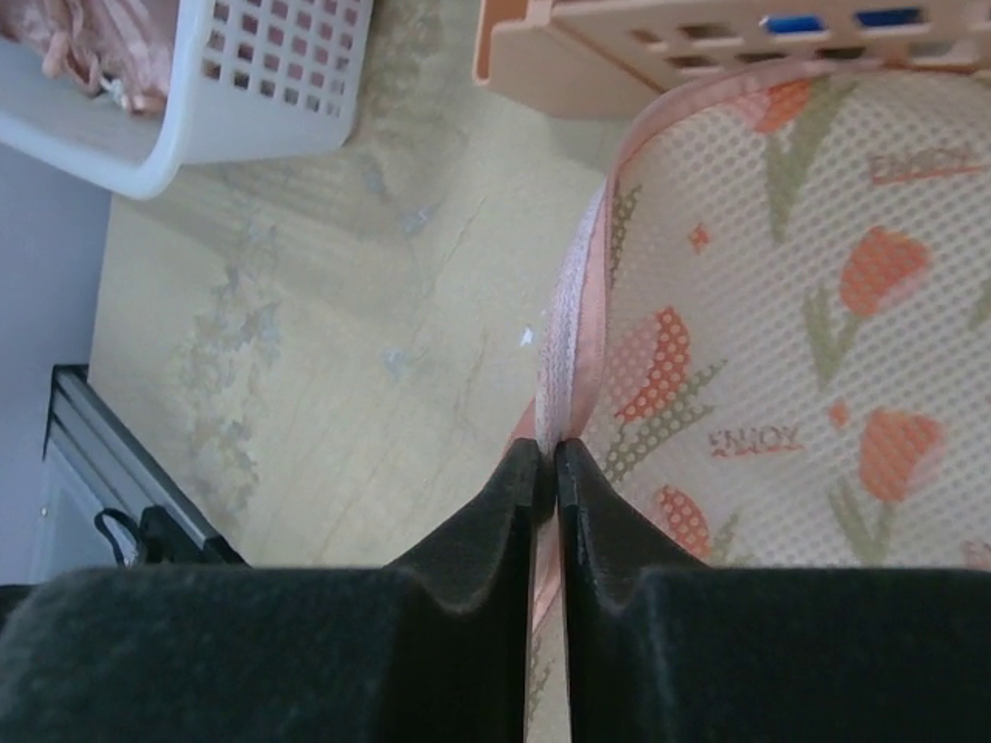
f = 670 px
How far is the laundry bag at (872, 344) from where the fingertips are (mm)? Roughly is fine. Say it as you would aloud.
Eighty-eight millimetres
Side of the white basket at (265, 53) with respect to the end effector: left or right?
Left
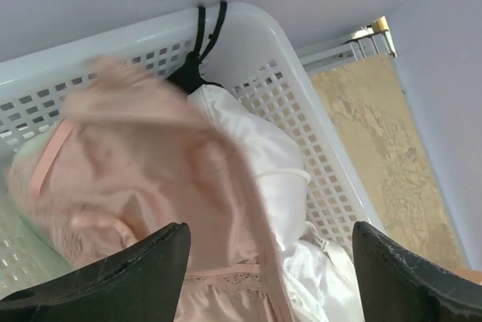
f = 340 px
How far is the pink fabric strap at (62, 130) from where the fingertips are (mm)? Roughly is fine. Say it as you would aloud.
One hundred seventy-four millimetres
Side of the white basket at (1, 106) with respect to the end effector: left or right?
Left
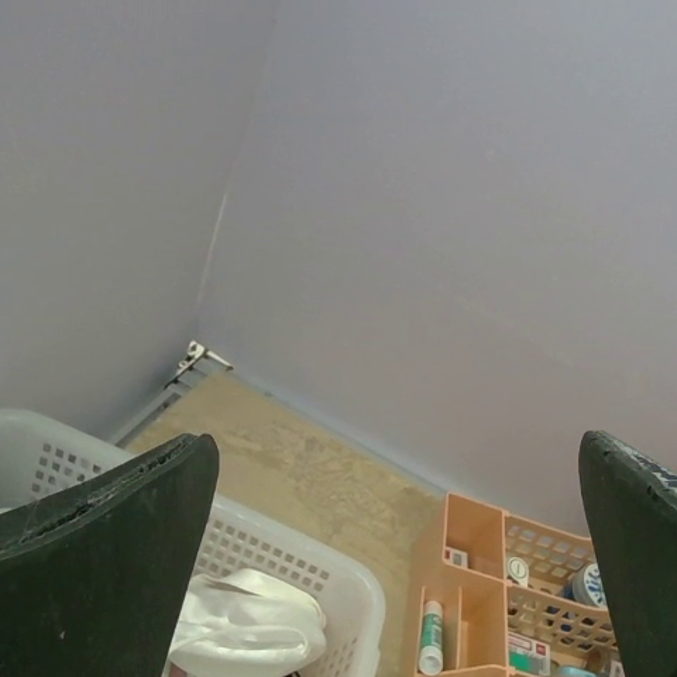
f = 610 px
How far is the white basket at (33, 457) from where the fingertips are (mm)? Roughly is fine. Say it as you would aloud.
Four hundred forty-six millimetres
Side of the bag at (253, 607) with respect to the end effector: left or right?
Left
